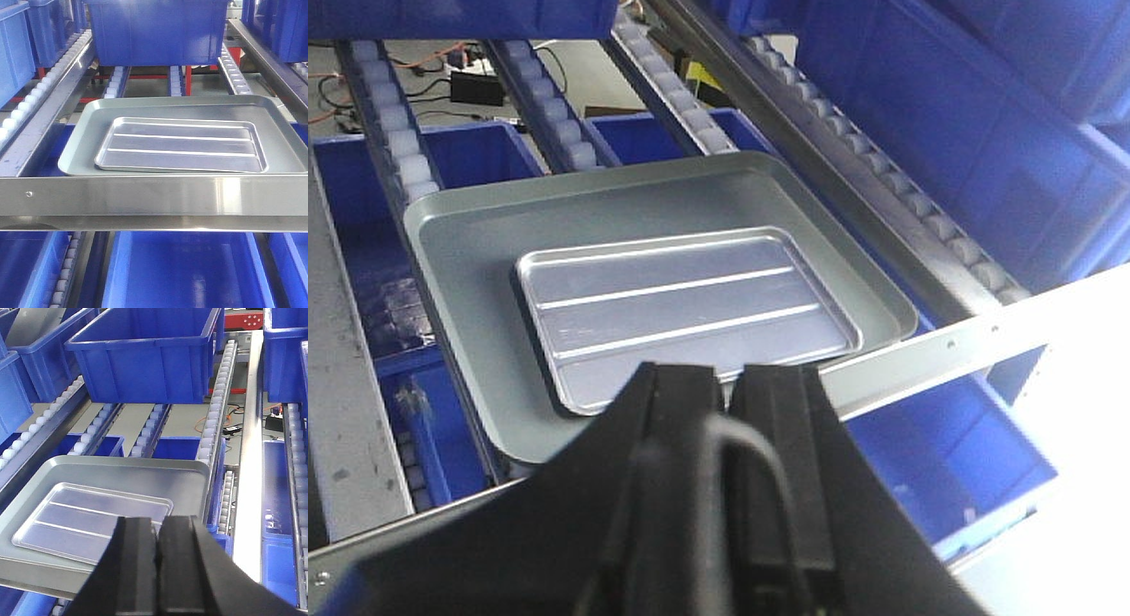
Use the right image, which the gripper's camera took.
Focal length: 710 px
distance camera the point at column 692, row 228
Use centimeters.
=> 59.1 cm
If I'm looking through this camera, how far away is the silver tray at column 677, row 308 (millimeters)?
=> 517 mm
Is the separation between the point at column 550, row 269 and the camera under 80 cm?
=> Yes
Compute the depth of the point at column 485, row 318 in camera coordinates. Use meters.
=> 0.460 m
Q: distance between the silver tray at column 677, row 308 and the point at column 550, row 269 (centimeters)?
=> 9.6 cm
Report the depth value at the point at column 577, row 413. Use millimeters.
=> 422 mm
